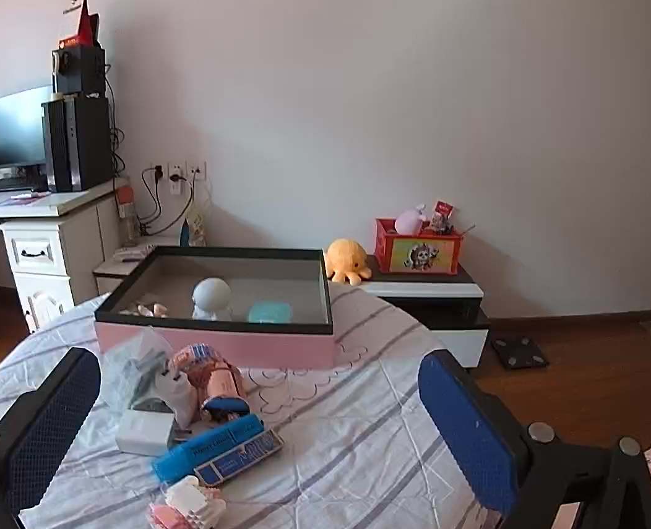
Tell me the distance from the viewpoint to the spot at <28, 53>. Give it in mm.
1246 mm

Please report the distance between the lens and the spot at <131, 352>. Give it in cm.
29.3 cm

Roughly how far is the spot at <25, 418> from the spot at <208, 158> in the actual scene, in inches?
62.3 in

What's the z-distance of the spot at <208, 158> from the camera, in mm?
1508 mm

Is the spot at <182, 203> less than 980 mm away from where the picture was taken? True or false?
false

